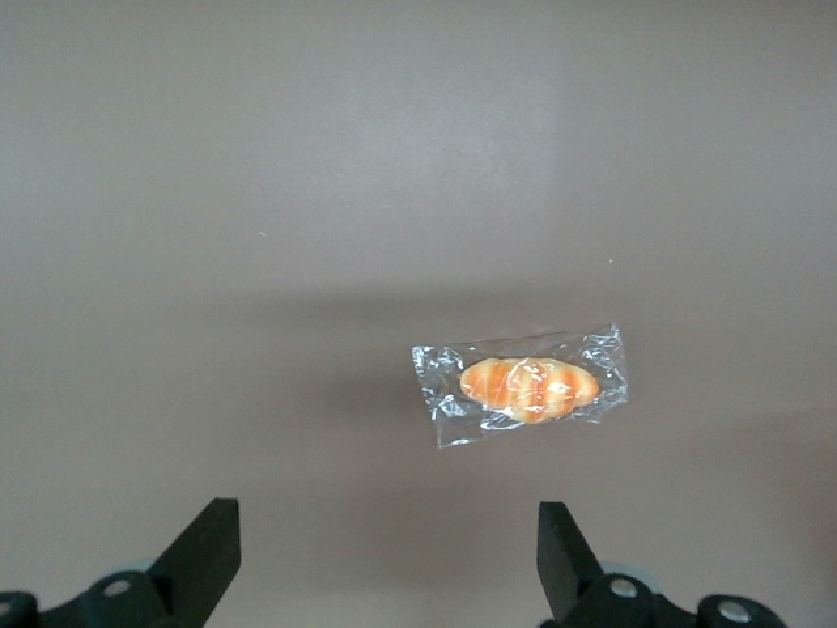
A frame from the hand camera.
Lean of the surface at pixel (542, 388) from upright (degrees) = 77
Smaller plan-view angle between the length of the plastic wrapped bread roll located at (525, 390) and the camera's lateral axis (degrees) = 0
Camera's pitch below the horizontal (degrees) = 79
